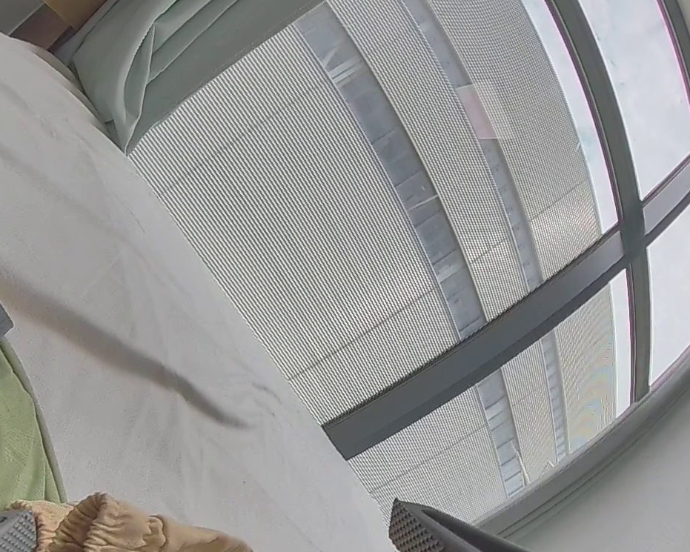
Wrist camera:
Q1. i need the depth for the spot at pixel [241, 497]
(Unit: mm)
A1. 365 mm from the camera.

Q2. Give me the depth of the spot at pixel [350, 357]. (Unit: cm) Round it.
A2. I'd estimate 136 cm.

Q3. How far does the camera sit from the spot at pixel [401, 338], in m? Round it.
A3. Roughly 1.42 m from the viewpoint.

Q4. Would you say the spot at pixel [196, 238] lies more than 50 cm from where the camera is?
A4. Yes.

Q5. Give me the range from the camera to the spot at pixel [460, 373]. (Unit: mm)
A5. The spot at pixel [460, 373] sits about 1462 mm away.

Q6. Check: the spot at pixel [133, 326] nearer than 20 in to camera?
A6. Yes.

